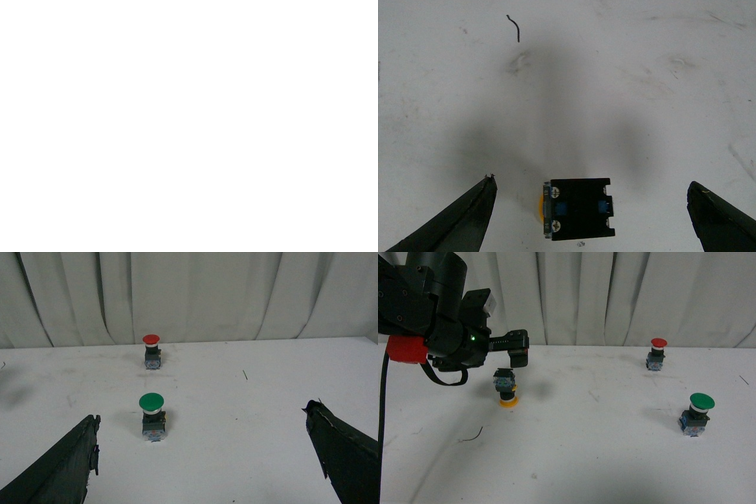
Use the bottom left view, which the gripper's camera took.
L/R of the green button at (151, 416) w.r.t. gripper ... left
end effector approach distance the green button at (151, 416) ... 22.1cm
